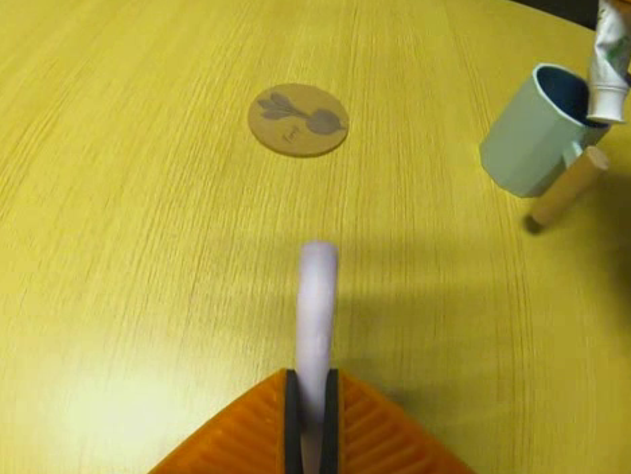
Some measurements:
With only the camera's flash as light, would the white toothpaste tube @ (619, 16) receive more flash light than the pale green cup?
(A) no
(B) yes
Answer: B
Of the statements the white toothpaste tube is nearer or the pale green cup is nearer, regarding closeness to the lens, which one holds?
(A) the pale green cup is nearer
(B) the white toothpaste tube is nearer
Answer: B
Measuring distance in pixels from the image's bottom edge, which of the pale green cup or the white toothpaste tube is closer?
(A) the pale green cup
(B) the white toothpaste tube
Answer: A
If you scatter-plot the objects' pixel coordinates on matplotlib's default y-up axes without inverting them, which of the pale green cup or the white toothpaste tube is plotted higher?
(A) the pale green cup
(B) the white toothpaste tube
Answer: A
